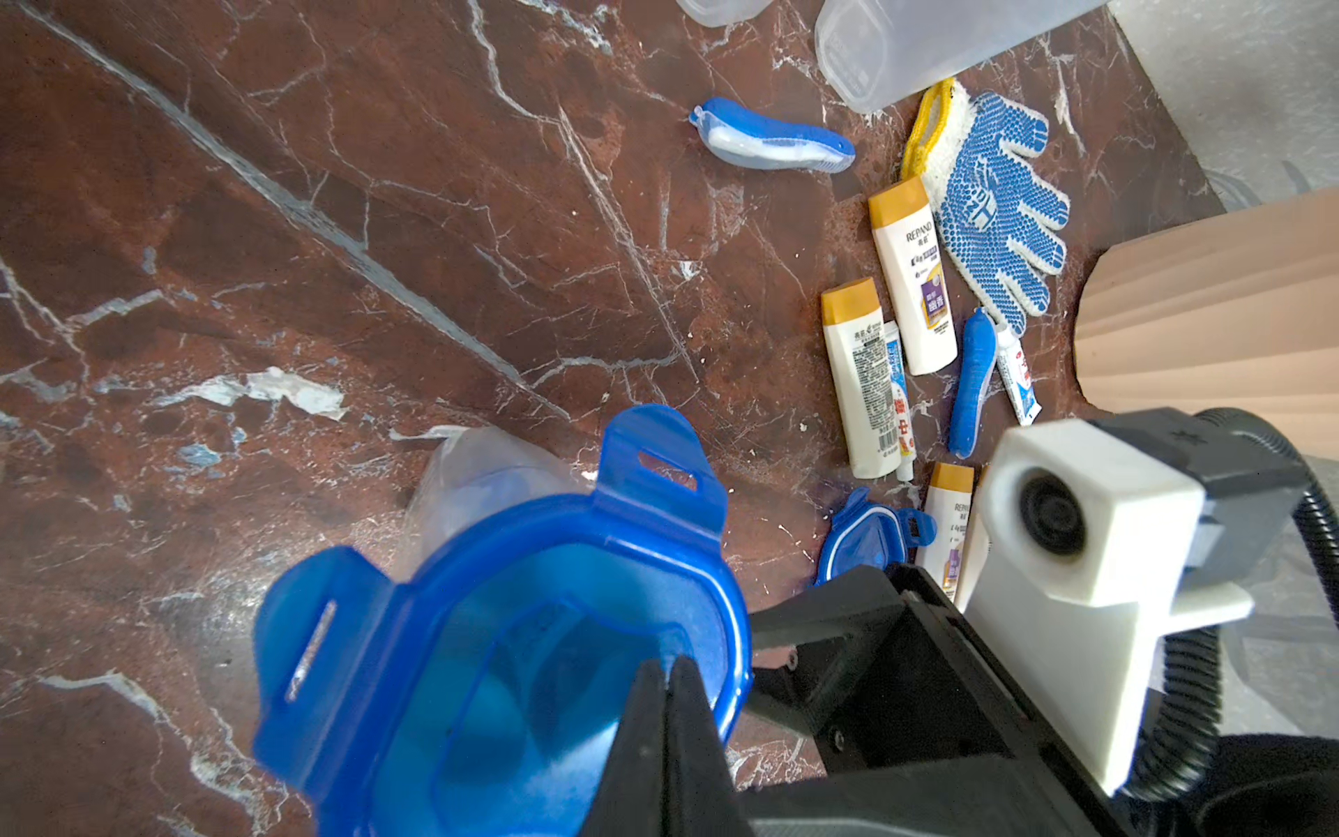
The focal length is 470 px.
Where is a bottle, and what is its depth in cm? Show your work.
Pixel: (899, 207)
Edges: (893, 187), (938, 369)
Span in pixels = sqrt((938 - 893)**2 + (369 - 187)**2) = 187 px
Real span ~ 11.8 cm
Distance = focal length * real span / span in pixels = 470 * 11.8 / 187 = 29.7 cm
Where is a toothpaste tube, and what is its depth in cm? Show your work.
Pixel: (909, 446)
Edges: (893, 321), (907, 481)
Span in pixels = sqrt((907 - 893)**2 + (481 - 321)**2) = 161 px
Real span ~ 10.7 cm
Distance = focal length * real span / span in pixels = 470 * 10.7 / 161 = 31.2 cm
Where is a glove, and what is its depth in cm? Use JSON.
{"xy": [1001, 210], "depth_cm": 36.5}
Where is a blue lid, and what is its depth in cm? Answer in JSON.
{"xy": [872, 536], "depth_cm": 34.7}
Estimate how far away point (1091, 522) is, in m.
0.10
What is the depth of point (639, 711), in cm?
7.8
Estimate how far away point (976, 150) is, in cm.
34.3
